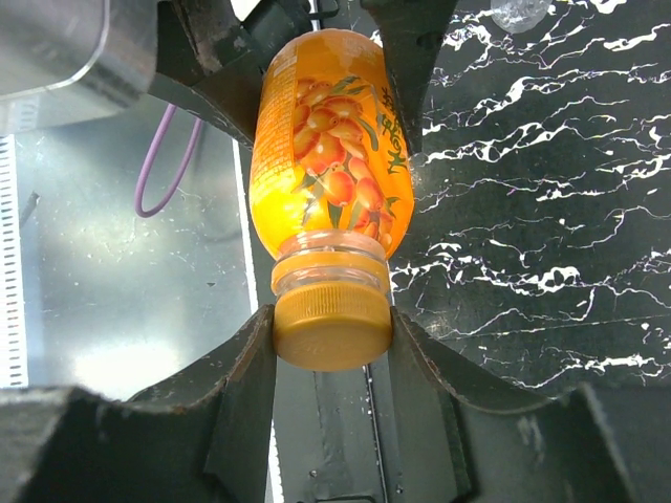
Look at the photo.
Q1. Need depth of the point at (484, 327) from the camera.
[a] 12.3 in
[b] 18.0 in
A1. b

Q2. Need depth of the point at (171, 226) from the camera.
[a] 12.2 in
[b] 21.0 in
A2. b

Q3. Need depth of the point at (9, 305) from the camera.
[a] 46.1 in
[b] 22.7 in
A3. b

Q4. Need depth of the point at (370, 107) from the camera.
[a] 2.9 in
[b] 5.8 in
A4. b

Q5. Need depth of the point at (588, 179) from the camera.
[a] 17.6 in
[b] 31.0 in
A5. a

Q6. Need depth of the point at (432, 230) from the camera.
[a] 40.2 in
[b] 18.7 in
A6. b

